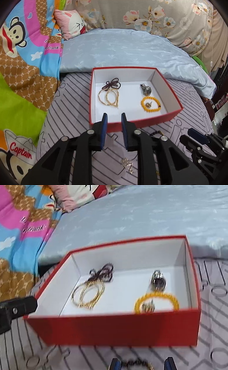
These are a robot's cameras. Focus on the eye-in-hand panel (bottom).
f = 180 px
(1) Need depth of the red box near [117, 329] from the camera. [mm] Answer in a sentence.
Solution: The distance from the camera to the red box near [117, 329] is 194 millimeters.
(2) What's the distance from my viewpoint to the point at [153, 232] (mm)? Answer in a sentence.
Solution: From the viewpoint of this photo, the point at [153, 232] is 403 millimeters away.
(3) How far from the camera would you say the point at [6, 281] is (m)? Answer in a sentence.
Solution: From the lens, the point at [6, 281] is about 0.453 meters away.
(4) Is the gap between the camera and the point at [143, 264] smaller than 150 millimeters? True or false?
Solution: False
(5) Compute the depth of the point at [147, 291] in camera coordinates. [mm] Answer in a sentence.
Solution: The camera is separated from the point at [147, 291] by 294 millimeters.
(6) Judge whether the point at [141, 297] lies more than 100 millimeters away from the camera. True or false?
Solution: True
